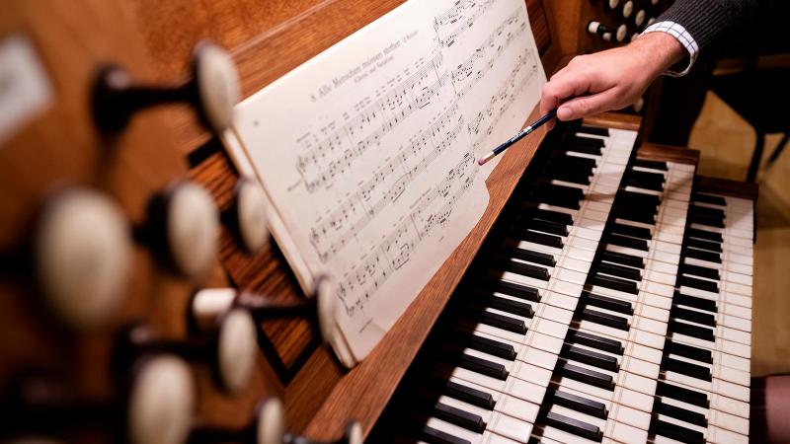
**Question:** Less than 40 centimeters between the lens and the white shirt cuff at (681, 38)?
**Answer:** No.

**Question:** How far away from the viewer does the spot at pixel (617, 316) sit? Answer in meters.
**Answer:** 0.722 meters.

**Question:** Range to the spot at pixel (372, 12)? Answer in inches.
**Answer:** Roughly 23.2 inches from the viewpoint.

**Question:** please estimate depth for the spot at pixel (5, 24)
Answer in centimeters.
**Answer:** It's 31.1 centimeters away.

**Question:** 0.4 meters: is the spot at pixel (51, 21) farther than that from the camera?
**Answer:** No.

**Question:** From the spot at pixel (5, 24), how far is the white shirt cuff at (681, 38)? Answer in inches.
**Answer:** ~28.8 inches

